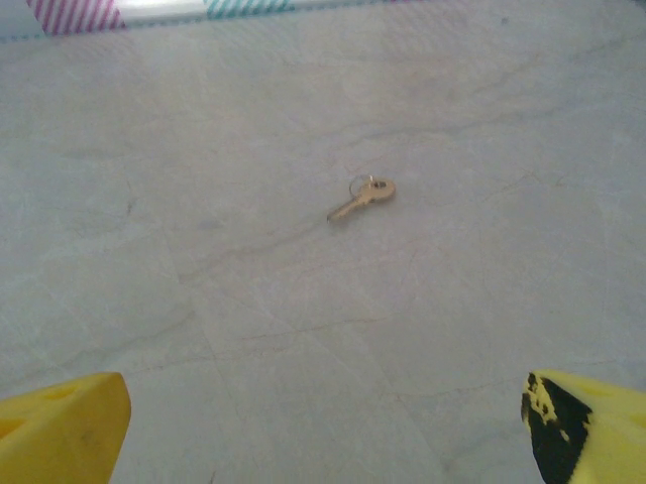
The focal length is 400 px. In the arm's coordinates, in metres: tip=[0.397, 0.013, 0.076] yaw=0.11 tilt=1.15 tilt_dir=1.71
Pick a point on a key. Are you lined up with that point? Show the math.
Key: pixel (378, 189)
Going straight down, the gripper lands at: (337, 453)
Gap right in the image ~ 0.026 m
Gap up in the image ~ 0.130 m
Image right, in the arm's axes = (cos(yaw), sin(yaw)) = (cos(0.11), sin(0.11)) = (0.994, 0.110)
Image up, in the arm's axes = (-sin(yaw), cos(yaw)) = (-0.110, 0.994)
Move = gap right * image right + gap up * image up = 0.026 * (0.994, 0.110) + 0.130 * (-0.110, 0.994) = (0.012, 0.132) m
Target = tip + move = (0.397, 0.013) + (0.012, 0.132) = (0.409, 0.145) m
Distance to move = sqrt(0.012**2 + 0.132**2) = 0.133 m
Lined up (within 0.02 m)? 0.133 >= 0.02, so no
